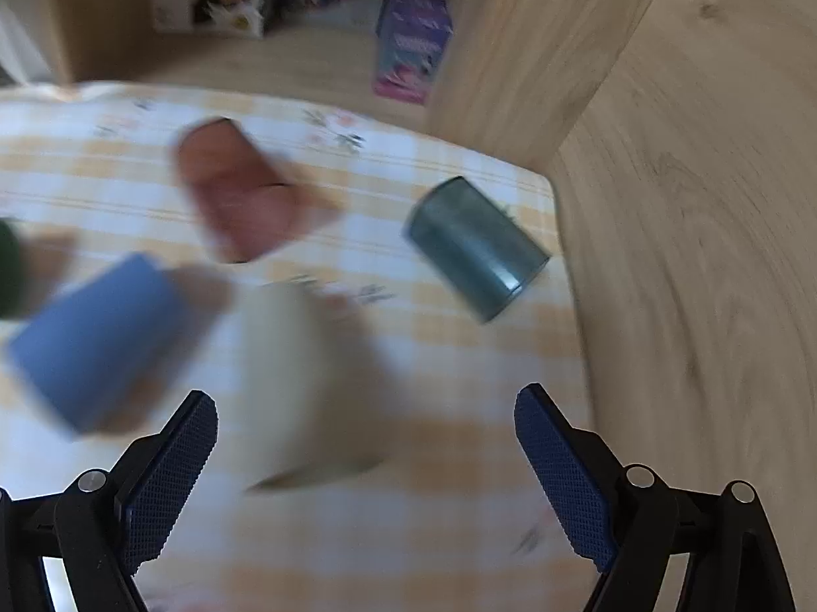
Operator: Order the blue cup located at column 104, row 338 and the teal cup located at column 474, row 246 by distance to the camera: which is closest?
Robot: The blue cup sits closer.
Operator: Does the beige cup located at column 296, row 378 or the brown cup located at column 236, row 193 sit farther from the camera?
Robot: The brown cup is deeper.
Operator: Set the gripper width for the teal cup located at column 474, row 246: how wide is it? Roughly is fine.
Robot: 7 cm wide.
